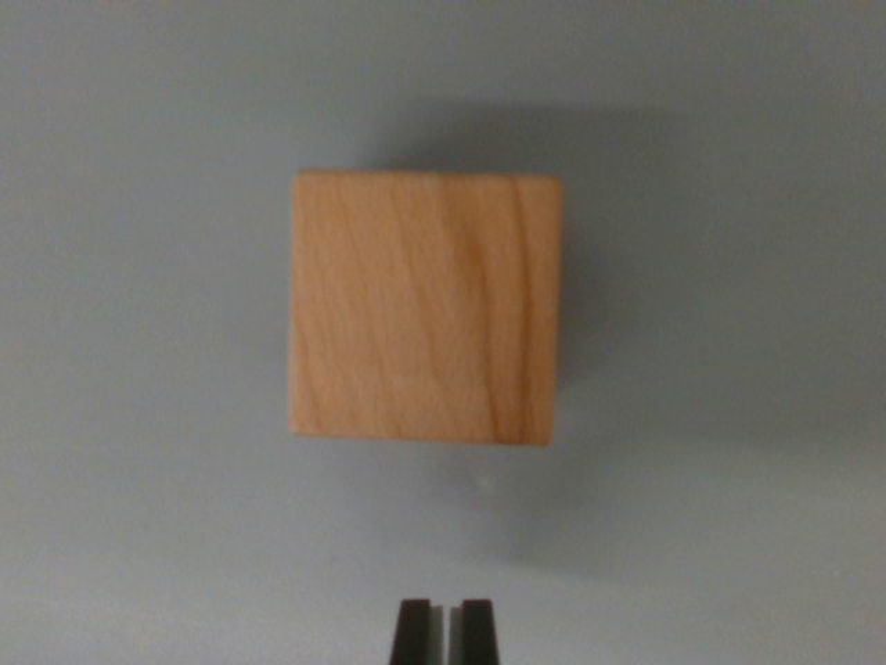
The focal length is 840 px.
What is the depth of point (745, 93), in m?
0.174
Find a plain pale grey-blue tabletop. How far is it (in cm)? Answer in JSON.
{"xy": [139, 527], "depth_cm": 18.4}
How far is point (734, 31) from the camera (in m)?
0.173
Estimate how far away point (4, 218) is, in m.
0.179
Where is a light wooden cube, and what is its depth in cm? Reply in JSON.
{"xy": [427, 305], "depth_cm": 13.7}
